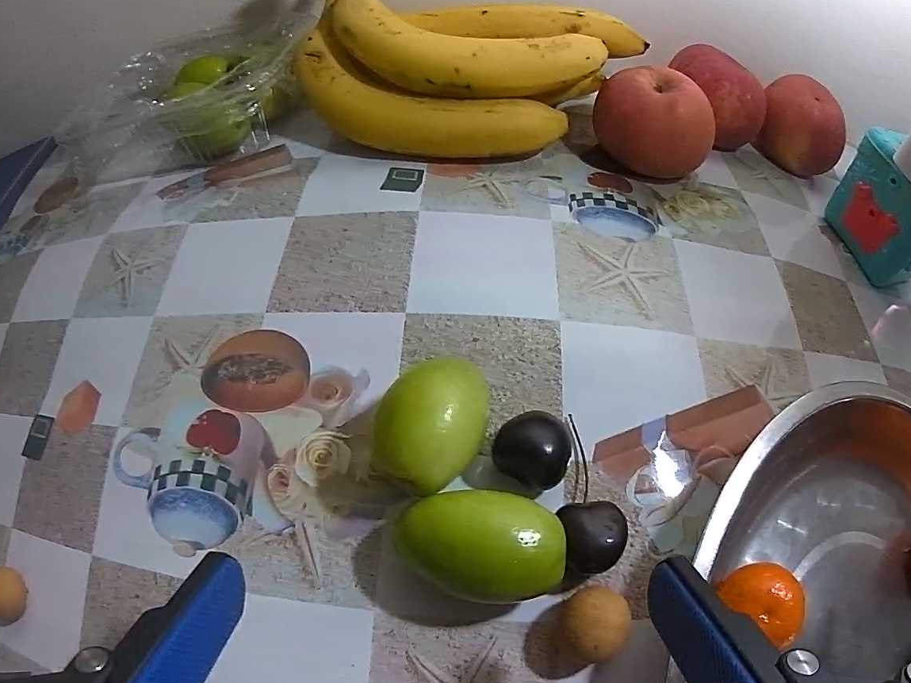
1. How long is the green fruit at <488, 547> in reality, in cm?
approx. 5.4 centimeters
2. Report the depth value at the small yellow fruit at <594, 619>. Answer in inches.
approx. 5.5 inches
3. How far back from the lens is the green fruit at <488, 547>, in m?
approx. 0.143 meters
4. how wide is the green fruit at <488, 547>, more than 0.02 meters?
yes
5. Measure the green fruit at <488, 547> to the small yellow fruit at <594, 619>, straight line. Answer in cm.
approx. 4.3 centimeters
